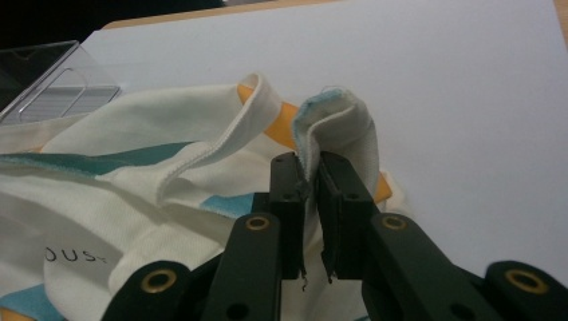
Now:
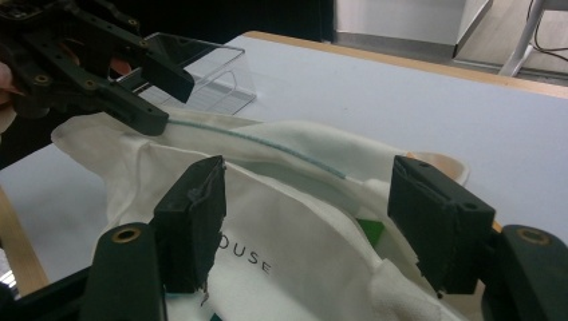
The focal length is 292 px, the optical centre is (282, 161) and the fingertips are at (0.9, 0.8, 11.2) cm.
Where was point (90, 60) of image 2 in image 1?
out of view
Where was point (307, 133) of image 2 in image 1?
[141, 103]
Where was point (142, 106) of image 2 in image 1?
out of view
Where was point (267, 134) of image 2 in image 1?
[90, 125]
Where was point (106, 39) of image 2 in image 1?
out of view
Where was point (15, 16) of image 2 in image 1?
out of view
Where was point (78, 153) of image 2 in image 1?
out of view
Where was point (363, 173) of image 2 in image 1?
[213, 123]
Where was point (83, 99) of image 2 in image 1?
out of view
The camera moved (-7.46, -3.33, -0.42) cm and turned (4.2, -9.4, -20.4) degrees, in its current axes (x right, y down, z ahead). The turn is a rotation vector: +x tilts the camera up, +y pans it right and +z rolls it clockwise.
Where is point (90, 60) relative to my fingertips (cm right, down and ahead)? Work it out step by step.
Same point in image 1: out of view, so can't triangulate
Depth ≈ 23.1 cm
Right of the camera ≈ -15.4 cm
Down from the camera ≈ -8.0 cm
Offset = (right, down, depth) - fingertips = (-15.4, -8.0, 23.1) - (0.9, 0.8, 11.2) = (-16.3, -8.8, 11.9) cm
Between the fingers? no
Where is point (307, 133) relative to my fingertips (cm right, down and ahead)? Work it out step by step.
Same point in image 1: (141, 103)
Lens distortion: small
With the camera's turn undone = (141, 103) rotated by (-4.2, 9.4, 20.4) degrees = (220, 93)
Disparity in x = 220 - 307 = -87 px
Pixels from centre = 220 - 282 = -62 px
Depth = (focal length · move right - pixels from centre · move ahead) / disparity = (292 · (-7.46) - (-62) · (-0.42)) / (-87) = (-2178.32 - 26.04) / (-87) = -2204.36 / (-87) = 25.3 cm
Right of the camera = (x - centre x) · depth / focal length = (307 - 282) · 25.3 / 292 = 2.2 cm
Down from the camera = (y - centre y) · depth / focal length = (133 - 161) · 25.3 / 292 = -2.4 cm
Offset = (right, down, depth) - fingertips = (2.2, -2.4, 25.3) - (0.9, 0.8, 11.2) = (1.3, -3.2, 14.1) cm
Between the fingers? no
